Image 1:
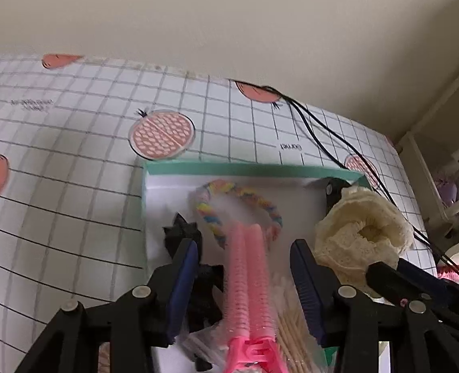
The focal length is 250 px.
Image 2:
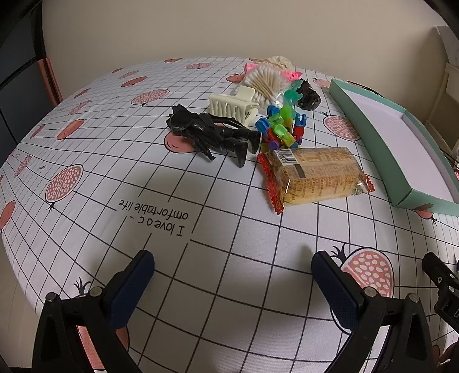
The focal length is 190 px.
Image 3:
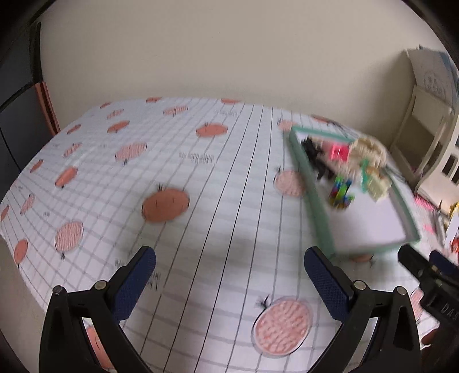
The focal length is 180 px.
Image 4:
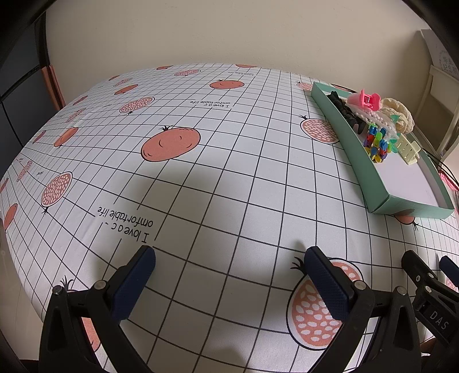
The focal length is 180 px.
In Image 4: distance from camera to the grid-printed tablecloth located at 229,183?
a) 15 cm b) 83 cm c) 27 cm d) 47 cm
a) 15 cm
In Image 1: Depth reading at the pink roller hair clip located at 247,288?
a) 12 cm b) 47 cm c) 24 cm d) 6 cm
a) 12 cm
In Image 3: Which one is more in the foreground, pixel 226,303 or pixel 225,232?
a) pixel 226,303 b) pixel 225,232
a) pixel 226,303
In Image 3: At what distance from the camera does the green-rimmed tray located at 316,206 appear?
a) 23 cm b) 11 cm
a) 23 cm
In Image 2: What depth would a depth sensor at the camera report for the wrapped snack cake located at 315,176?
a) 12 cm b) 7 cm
a) 12 cm
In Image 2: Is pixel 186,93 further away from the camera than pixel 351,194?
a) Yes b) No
a) Yes
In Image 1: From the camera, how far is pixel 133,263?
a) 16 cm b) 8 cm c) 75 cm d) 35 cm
a) 16 cm
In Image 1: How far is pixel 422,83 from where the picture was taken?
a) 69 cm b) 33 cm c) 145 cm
b) 33 cm
